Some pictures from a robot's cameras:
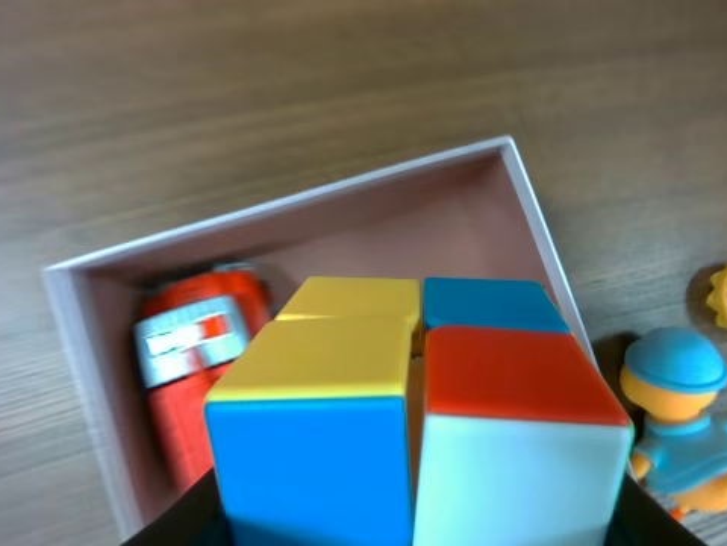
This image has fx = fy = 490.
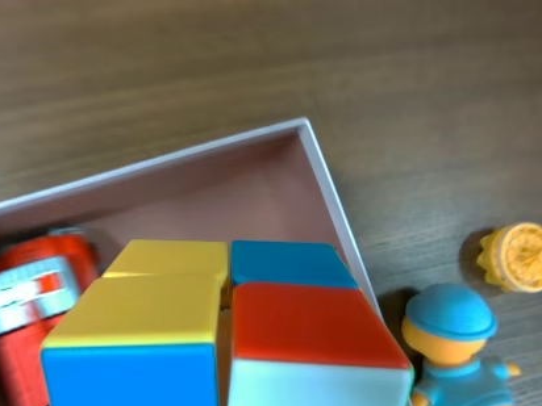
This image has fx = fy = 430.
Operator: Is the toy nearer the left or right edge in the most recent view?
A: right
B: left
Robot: A
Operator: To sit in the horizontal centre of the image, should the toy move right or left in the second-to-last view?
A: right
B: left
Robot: B
